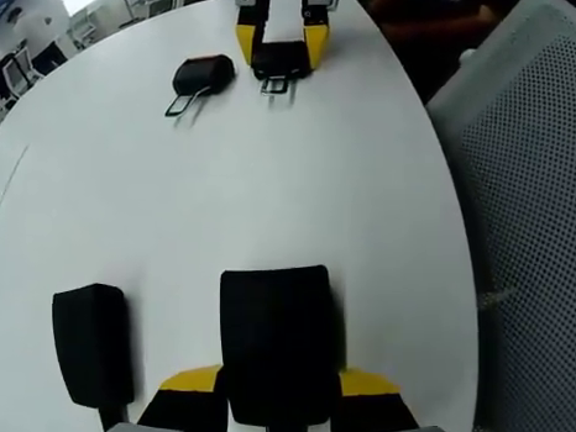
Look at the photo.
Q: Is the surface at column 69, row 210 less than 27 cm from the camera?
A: yep
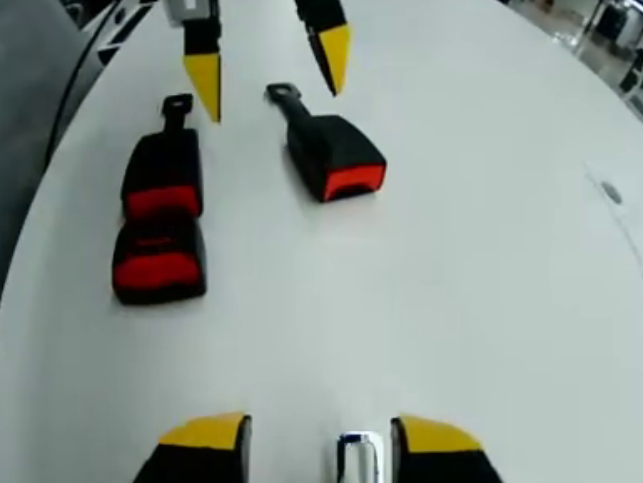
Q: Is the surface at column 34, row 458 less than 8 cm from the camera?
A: nope
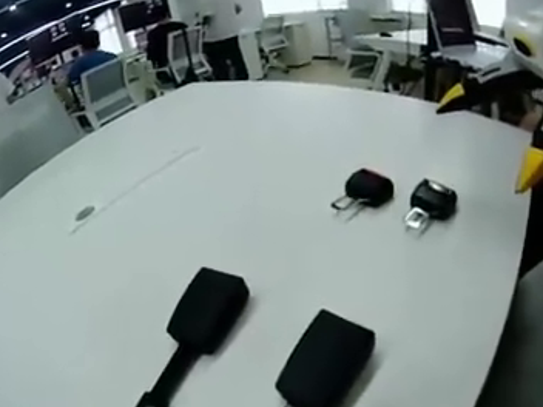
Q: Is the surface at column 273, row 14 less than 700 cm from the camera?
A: yep
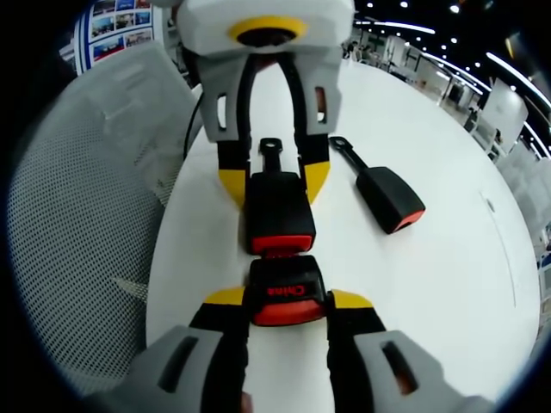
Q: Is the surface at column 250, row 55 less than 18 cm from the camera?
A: yep
